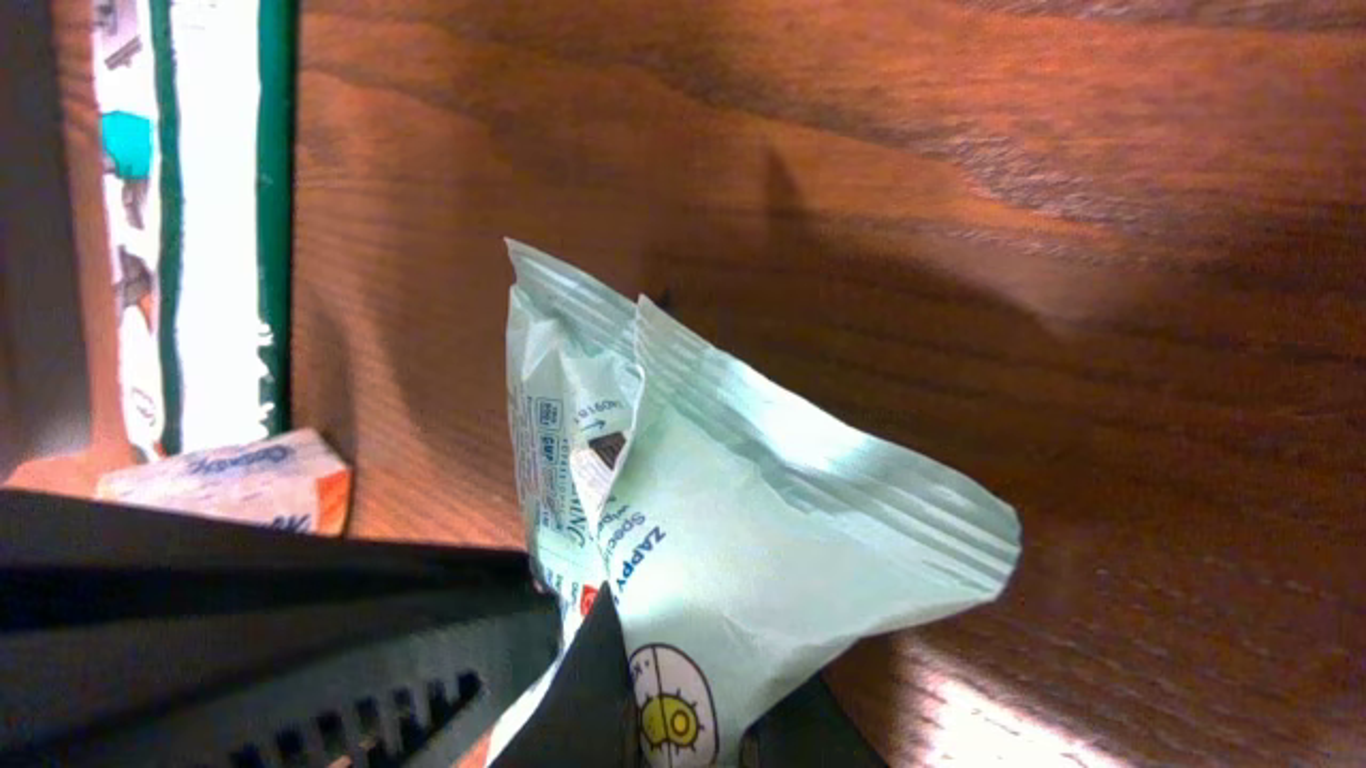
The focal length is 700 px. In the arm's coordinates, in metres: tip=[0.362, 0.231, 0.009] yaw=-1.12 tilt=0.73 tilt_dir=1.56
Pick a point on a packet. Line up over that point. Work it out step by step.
Packet: pixel (780, 536)
Going straight down, the gripper lands at: (754, 587)
Gap right in the image ≈ 0.020 m
Gap up in the image ≈ 0.020 m
Image right, in the arm's axes = (cos(yaw), sin(yaw)) = (cos(-1.12), sin(-1.12)) = (0.436, -0.900)
Image up, in the arm's axes = (-sin(yaw), cos(yaw)) = (0.900, 0.436)
Move = gap right * image right + gap up * image up = 0.020 * (0.436, -0.900) + 0.020 * (0.900, 0.436) = (0.027, -0.009) m
Goal = tip + move = (0.362, 0.231) + (0.027, -0.009) = (0.389, 0.222) m
Length of the move = sqrt(0.027^2 + (-0.009)^2) = 0.028 m
Lined up before moving (within 0.02 m)? 0.028 >= 0.02, so no
